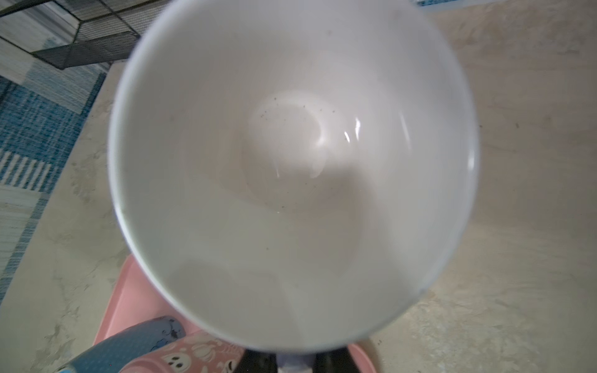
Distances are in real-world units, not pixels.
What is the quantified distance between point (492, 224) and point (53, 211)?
0.777 meters

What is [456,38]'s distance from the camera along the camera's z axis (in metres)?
0.265

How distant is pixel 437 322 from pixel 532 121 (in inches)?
8.35

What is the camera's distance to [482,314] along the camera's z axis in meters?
0.186

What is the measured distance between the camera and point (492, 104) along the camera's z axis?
0.755ft

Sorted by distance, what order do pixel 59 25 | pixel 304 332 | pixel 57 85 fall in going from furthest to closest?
pixel 57 85
pixel 59 25
pixel 304 332

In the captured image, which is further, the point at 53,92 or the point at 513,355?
the point at 53,92

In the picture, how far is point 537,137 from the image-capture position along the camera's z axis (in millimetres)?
208

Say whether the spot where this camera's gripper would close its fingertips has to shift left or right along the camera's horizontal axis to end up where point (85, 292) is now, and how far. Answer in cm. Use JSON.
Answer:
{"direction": "left", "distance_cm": 36.3}

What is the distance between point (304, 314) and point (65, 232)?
23.62 inches

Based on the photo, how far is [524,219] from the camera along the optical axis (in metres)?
0.194

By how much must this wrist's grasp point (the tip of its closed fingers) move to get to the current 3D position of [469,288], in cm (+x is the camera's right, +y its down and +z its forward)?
(16.2, 4.1, 10.0)

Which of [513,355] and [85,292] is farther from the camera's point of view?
[85,292]

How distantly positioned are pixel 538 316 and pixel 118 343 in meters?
0.401

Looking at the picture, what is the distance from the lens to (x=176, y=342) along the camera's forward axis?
7.43 inches

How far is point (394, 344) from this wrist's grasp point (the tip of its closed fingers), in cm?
17.2

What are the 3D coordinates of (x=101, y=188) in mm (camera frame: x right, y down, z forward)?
(-397, 9, 430)

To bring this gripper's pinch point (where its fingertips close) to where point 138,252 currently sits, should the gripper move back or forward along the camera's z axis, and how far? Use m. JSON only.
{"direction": "back", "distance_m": 0.035}

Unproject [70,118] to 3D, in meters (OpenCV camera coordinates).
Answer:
(-0.604, -0.164, 0.563)

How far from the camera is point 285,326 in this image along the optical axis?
6.3cm

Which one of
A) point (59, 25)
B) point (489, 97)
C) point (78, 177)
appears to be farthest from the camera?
point (59, 25)

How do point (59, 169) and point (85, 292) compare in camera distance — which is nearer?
point (85, 292)

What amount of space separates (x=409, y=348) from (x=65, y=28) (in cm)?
87.9

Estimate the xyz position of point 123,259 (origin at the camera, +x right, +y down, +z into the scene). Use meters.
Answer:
(-0.290, 0.120, 0.353)

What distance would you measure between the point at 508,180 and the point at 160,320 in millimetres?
431

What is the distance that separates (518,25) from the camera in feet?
0.802

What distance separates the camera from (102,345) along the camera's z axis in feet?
0.722
